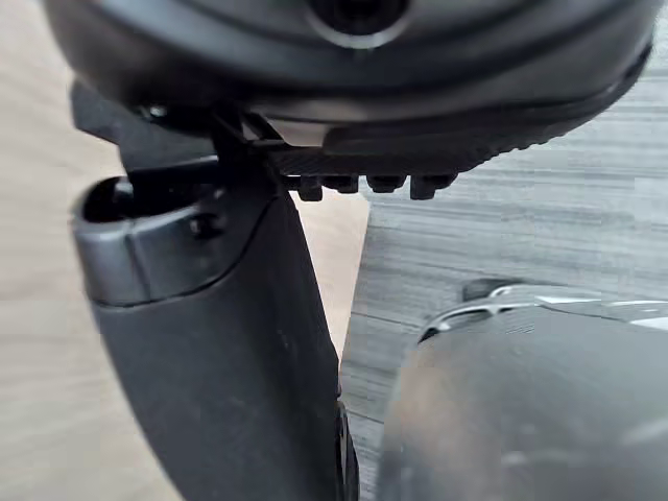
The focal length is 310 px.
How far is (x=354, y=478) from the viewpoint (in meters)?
0.088

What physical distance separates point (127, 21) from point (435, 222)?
61.3cm

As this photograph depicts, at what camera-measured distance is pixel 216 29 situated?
37 mm

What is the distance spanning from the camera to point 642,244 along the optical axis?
490 millimetres

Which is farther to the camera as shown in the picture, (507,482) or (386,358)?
(386,358)

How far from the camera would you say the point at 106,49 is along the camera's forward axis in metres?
0.040

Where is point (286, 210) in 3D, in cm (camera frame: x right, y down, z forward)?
(-1.1, -0.9, 6.4)

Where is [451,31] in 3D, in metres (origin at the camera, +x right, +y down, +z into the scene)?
(0.013, -0.027, 0.039)

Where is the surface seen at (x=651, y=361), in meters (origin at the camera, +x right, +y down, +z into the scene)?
(0.124, 0.042, 0.125)

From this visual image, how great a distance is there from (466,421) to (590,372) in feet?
0.168

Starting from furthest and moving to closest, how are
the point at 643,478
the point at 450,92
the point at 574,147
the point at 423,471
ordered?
the point at 574,147
the point at 423,471
the point at 643,478
the point at 450,92

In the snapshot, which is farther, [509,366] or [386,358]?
[386,358]

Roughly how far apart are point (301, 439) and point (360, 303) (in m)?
0.609

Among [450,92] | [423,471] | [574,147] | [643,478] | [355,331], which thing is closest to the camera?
[450,92]

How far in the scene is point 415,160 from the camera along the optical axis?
7.0 cm

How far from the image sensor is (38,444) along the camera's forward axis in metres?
0.213

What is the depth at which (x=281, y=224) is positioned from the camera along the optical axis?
0.197 ft

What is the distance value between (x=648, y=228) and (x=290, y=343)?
0.650m

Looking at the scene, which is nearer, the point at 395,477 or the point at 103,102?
the point at 103,102

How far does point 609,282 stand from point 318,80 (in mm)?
633

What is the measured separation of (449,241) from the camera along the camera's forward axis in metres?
0.600

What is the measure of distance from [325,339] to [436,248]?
570 millimetres

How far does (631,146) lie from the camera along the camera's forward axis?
500 mm
